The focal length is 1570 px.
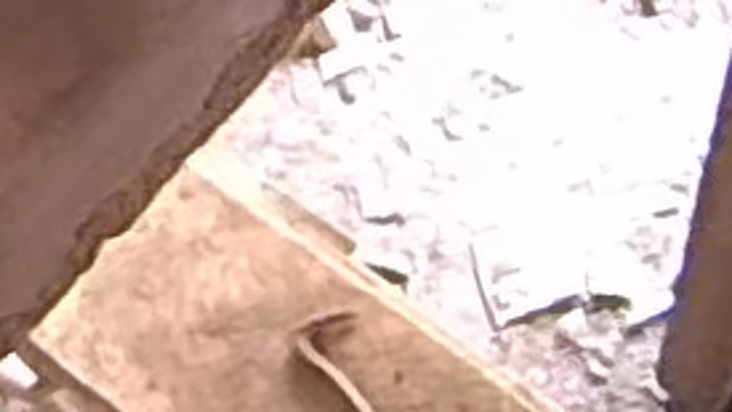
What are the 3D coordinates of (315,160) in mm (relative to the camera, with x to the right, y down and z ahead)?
(-77, -70, 2451)

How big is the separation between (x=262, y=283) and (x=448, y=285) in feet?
2.929

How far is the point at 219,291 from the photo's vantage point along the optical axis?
1.464 metres

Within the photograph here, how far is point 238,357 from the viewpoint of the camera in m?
1.453

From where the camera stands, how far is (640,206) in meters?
2.360

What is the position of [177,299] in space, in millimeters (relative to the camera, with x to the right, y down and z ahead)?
(-173, 86, 1468)

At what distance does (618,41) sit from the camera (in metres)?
2.458

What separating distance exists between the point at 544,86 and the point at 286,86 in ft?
1.320

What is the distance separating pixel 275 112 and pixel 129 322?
100.0 centimetres

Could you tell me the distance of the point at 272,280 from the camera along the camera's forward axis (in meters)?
1.460

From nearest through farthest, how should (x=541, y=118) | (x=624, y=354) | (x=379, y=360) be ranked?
1. (x=379, y=360)
2. (x=624, y=354)
3. (x=541, y=118)

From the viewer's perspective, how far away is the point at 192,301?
1.465m

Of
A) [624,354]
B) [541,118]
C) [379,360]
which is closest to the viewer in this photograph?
[379,360]

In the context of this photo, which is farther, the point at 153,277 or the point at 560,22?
the point at 560,22

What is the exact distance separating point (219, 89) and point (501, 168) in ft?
6.655

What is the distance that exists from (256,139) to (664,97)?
63.9cm

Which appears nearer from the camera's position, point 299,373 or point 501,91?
point 299,373

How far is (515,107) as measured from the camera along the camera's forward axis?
96.88 inches

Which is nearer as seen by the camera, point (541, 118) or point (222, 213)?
point (222, 213)

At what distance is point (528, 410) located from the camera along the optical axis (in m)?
1.397

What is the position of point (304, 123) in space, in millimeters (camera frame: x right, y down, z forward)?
(-94, -128, 2462)

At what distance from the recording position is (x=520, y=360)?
2250 mm

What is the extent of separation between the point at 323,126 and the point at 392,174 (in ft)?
0.442
